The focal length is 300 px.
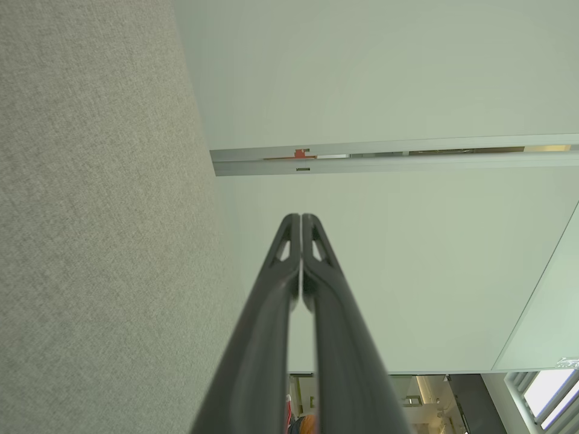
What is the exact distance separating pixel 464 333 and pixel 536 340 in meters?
0.276

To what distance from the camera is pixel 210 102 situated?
2.210 ft

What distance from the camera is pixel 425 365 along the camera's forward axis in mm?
1161

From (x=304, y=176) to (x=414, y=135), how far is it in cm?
28.2

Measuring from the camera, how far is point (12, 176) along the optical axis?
14.0cm

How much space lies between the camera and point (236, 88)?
2.140 feet

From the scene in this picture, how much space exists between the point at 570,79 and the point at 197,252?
79.5 centimetres

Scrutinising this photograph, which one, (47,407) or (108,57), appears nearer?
(47,407)

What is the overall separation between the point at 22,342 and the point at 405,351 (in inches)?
48.26

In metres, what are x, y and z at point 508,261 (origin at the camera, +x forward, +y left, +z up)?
(0.849, -0.650, -0.133)

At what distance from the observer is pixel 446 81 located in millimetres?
597

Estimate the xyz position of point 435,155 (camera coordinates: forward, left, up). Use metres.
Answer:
(0.691, -0.352, 0.148)

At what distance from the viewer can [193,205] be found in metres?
0.343

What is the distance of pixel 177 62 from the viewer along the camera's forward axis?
313 mm

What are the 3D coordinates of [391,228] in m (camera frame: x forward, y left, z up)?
(0.822, -0.287, -0.032)

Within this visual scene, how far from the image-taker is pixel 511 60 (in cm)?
56.0

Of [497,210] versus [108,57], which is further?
[497,210]

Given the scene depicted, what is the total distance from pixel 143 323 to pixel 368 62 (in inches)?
24.33

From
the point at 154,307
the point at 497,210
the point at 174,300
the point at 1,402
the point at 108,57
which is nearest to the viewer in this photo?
the point at 1,402

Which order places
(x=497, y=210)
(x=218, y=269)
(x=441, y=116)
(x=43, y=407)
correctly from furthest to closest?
(x=497, y=210) → (x=441, y=116) → (x=218, y=269) → (x=43, y=407)

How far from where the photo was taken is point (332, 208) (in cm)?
81.0

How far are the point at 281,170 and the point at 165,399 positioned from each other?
57.9 cm

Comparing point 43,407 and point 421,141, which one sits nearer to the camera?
point 43,407
